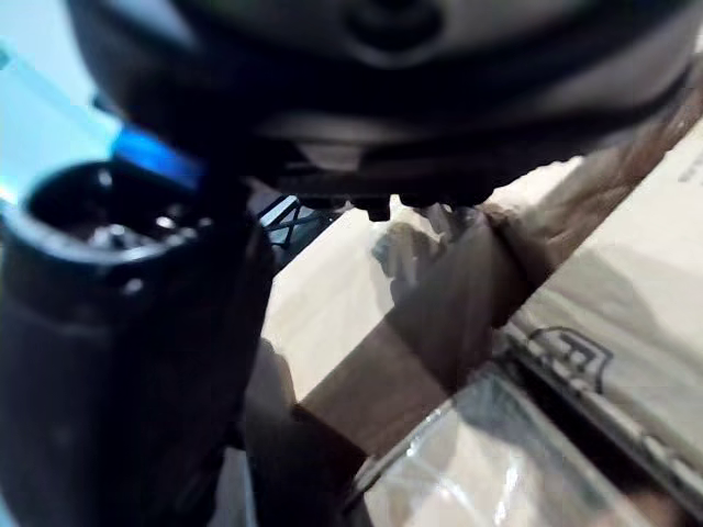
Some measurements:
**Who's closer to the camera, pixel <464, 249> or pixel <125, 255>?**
Pixel <125, 255>, it seems.

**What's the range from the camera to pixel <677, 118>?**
Its depth is about 4.5 in.

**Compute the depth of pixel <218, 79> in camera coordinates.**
1.8 in from the camera.

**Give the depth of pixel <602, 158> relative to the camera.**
Pixel <602, 158> sits about 4.6 in away.

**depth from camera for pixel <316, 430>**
About 4.4 in from the camera.

